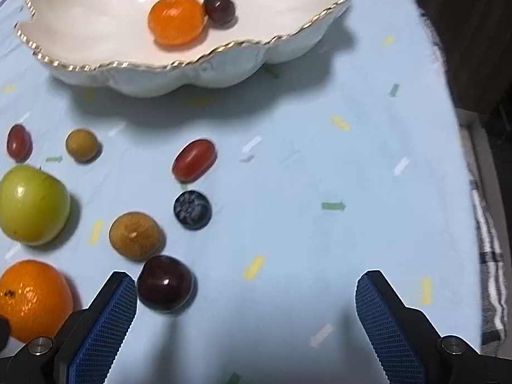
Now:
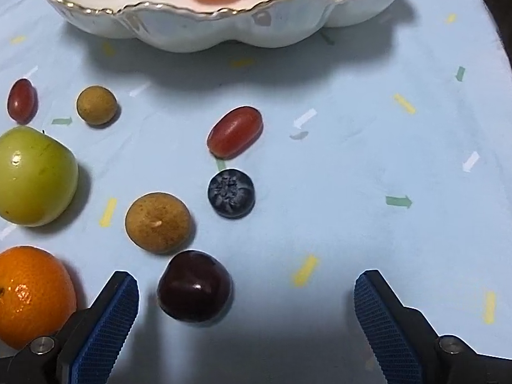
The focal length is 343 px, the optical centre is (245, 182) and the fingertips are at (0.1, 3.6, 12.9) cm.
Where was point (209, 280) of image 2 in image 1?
[175, 277]
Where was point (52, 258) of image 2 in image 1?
[53, 268]
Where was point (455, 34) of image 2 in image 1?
[392, 54]
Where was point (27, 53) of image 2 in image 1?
[19, 100]
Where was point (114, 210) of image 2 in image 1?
[100, 230]
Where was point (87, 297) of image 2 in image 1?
[82, 299]
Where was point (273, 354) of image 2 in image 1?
[232, 335]
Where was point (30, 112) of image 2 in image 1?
[26, 153]
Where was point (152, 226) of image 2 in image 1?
[130, 237]
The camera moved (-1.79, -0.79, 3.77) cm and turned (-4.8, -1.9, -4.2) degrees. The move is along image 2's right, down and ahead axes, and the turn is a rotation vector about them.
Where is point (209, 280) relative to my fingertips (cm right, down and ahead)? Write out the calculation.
In image 1: (175, 277)
Lens distortion: small
Without the rotation = (175, 277) rotated by (4.8, 1.9, 4.2) degrees = (182, 241)
Shift in y = 241 - 280 = -39 px
Pixels from centre = 241 - 182 = 59 px
Depth = (focal length · move down - pixels from centre · move ahead) / shift = (343 · (-0.79) - 59 · 3.77) / (-39) = (-270.97 - 222.43) / (-39) = -493.4 / (-39) = 12.7 cm
Right of the camera = (x - centre x) · depth / focal length = (209 - 245) · 12.7 / 343 = -1.3 cm
Down from the camera = (y - centre y) · depth / focal length = (280 - 182) · 12.7 / 343 = 3.6 cm
Offset = (right, down, depth) - fingertips = (-1.3, 3.6, 12.7) - (0.1, 3.6, 12.9) = (-1.4, 0.0, -0.2) cm
If I closed now, would that point be between the fingertips? yes
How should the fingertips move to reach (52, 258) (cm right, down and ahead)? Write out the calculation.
In image 1: (53, 268)
Lens distortion: large, but it mostly cancels out here
Without the rotation = (53, 268) rotated by (4.8, 1.9, 4.2) degrees = (66, 223)
Shift in y = 223 - 258 = -35 px
Pixels from centre = 223 - 182 = 41 px
Depth = (focal length · move down - pixels from centre · move ahead) / shift = (343 · (-0.79) - 41 · 3.77) / (-35) = (-270.97 - 154.57) / (-35) = -425.54 / (-35) = 12.2 cm
Right of the camera ≈ -7.9 cm
Down from the camera ≈ 3.1 cm
Offset = (right, down, depth) - fingertips = (-7.9, 3.1, 12.2) - (0.1, 3.6, 12.9) = (-8.0, -0.5, -0.7) cm
If I closed now, would that point be between the fingertips? no
